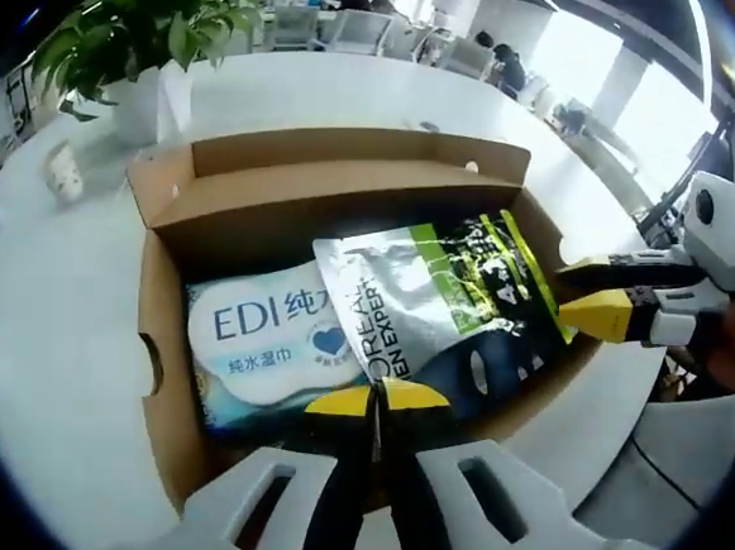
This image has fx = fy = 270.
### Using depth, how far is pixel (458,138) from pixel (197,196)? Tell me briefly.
The actual distance between pixel (458,138) and pixel (197,196) is close to 0.282 m.

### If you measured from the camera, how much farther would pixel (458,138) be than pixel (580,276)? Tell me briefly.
From the viewpoint, pixel (458,138) is farther than pixel (580,276) by approximately 0.123 m.

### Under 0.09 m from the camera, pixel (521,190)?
nope

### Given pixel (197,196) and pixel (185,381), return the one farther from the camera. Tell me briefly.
When pixel (197,196) and pixel (185,381) are compared by camera distance, the farther is pixel (197,196).

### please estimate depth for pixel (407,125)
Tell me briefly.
The estimated depth of pixel (407,125) from the camera is 0.407 m.

